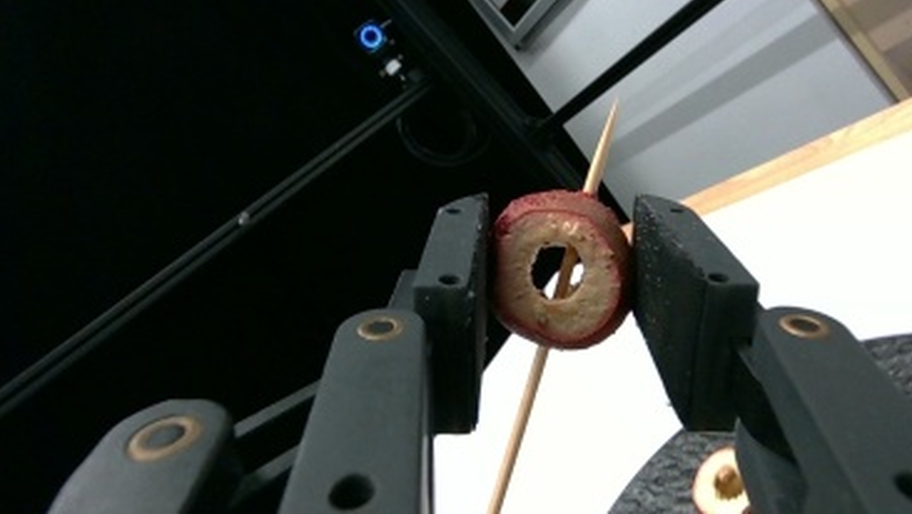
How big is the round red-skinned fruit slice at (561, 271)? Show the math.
True span ≈ 3.2 cm
Endpoints: (561, 190), (561, 348)
Apparent span = 348 − 190 = 158 px
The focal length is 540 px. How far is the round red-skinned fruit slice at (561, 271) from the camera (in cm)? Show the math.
Distance = focal length × true span ÷ apparent span = 540 × 3.2 ÷ 158 = 10.9 cm
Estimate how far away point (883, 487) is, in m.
0.04
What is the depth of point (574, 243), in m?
0.11
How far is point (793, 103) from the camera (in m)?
1.50
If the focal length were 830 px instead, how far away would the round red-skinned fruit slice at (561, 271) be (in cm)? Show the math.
Distance = focal length × true span ÷ apparent span = 830 × 3.2 ÷ 158 = 16.8 cm
